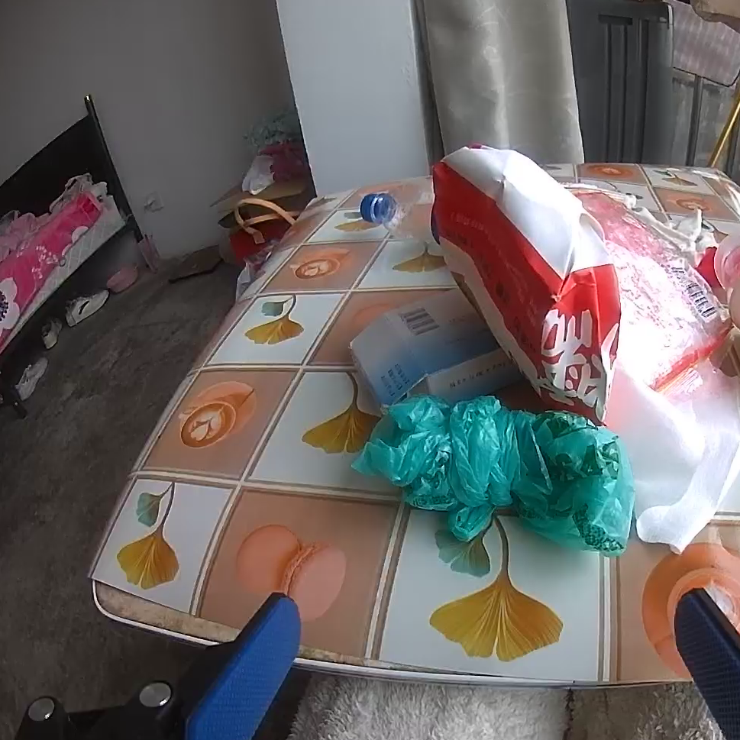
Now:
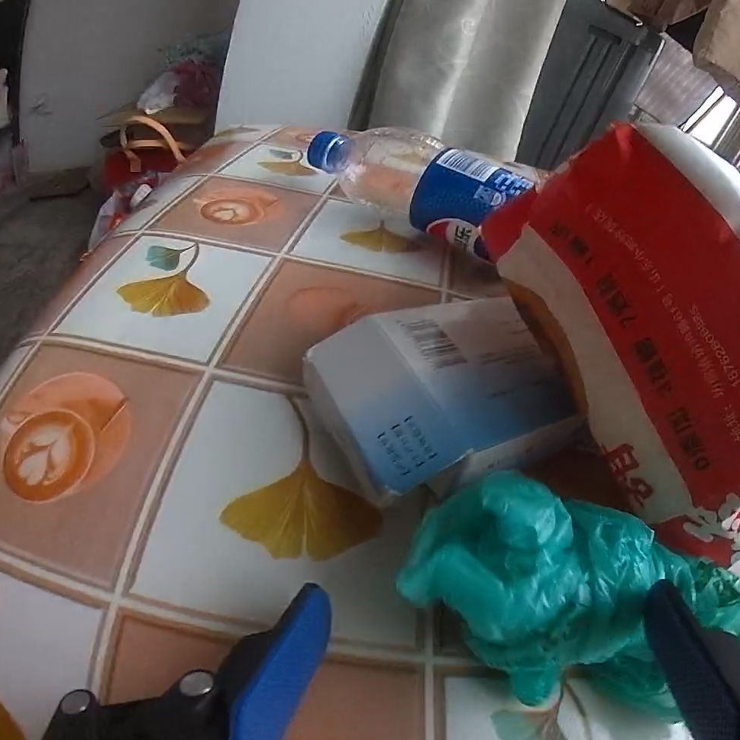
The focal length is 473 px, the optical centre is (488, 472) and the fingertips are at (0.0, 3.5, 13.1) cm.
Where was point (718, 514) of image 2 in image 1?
[548, 378]
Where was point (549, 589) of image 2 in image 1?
[421, 446]
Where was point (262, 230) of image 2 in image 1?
[338, 276]
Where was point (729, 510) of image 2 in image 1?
[551, 374]
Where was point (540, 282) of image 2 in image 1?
[459, 267]
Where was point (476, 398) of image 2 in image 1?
[438, 346]
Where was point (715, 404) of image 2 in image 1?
[523, 308]
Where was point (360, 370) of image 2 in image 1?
[375, 345]
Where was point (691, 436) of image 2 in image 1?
[522, 333]
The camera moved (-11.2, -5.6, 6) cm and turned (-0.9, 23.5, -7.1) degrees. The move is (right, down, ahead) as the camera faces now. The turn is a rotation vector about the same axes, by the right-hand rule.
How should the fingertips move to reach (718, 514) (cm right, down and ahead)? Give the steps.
Same point in image 1: (548, 378)
Lens distortion: large, but it has little effect on this depth
Corrected for the turn = (548, 378) rotated by (0.9, -23.5, 7.1) degrees = (363, 363)
Parallax in x = 363 − 718 = -355 px
Pixels from centre = 363 − 488 = -125 px
Depth = (focal length × move right − pixels from centre × move ahead) ÷ parallax = (473 × (-11.2) − (-125) × 6) ÷ (-355) = (-5297.6 − (-750)) ÷ (-355) = -4547.6 ÷ (-355) = 12.8 cm
Right of the camera ≈ 6.8 cm
Down from the camera ≈ 1.2 cm
From the fingertips = (right, down, depth) − fingertips = (6.8, 1.2, 12.8) − (0.0, 3.5, 13.1) = (6.8, -2.3, -0.3) cm
Between the fingers? no
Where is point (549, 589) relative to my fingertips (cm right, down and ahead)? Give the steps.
Same point in image 1: (421, 446)
Lens distortion: small
Corrected for the turn = (421, 446) rotated by (0.9, -23.5, 7.1) degrees = (203, 411)
Parallax in x = 203 − 549 = -346 px
Pixels from centre = 203 − 488 = -285 px
Depth = (focal length × move right − pixels from centre × move ahead) ÷ parallax = (473 × (-11.2) − (-285) × 6) ÷ (-346) = (-5297.6 − (-1710)) ÷ (-346) = -3587.6 ÷ (-346) = 10.4 cm
Right of the camera = (x − centre x) × depth ÷ focal length = (549 − 488) × 10.4 ÷ 473 = 1.3 cm
Down from the camera = (y − centre y) × depth ÷ focal length = (589 − 472) × 10.4 ÷ 473 = 2.6 cm
From the fingertips = (right, down, depth) − fingertips = (1.3, 2.6, 10.4) − (0.0, 3.5, 13.1) = (1.3, -0.9, -2.7) cm
Between the fingers? maybe
